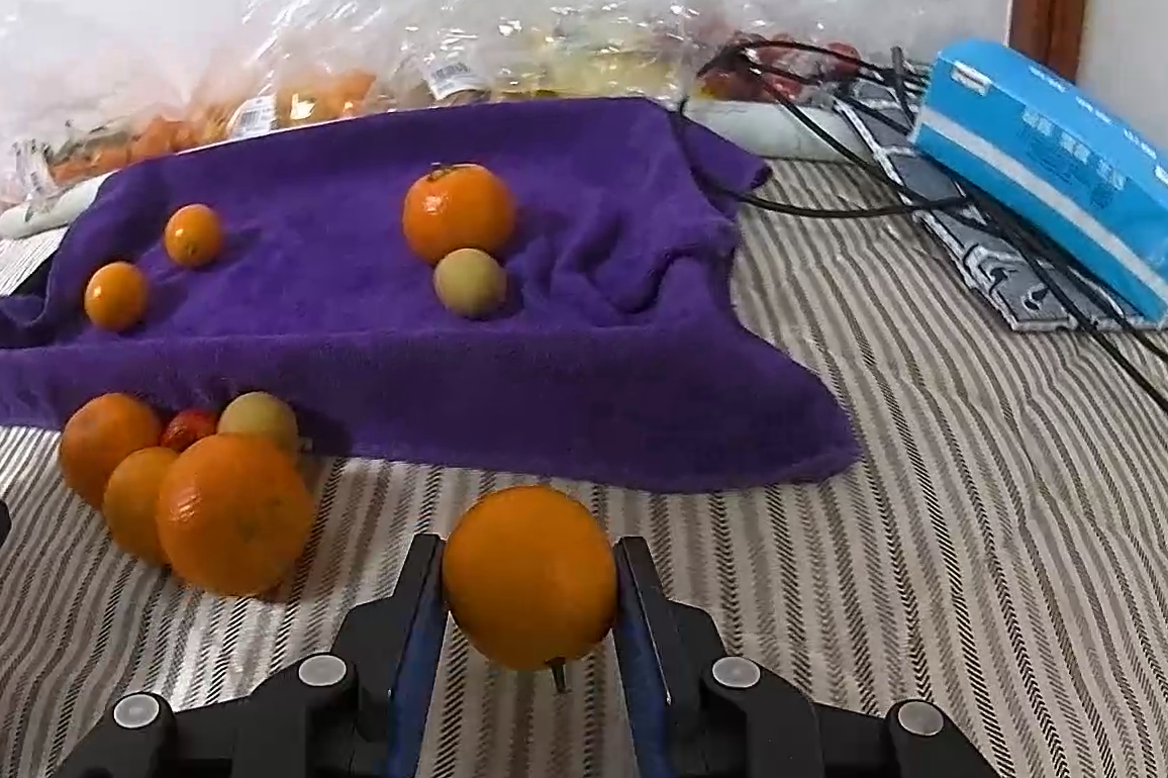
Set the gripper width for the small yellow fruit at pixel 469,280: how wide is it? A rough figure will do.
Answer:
0.03 metres
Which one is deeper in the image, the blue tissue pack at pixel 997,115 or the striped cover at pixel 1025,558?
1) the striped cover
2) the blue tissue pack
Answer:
2
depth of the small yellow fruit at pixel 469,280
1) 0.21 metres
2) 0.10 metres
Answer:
1
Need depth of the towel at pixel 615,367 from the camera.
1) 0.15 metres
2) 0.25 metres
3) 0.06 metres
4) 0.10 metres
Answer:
1
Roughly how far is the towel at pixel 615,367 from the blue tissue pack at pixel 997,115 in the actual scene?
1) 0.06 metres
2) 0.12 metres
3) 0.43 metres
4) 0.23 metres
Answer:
4
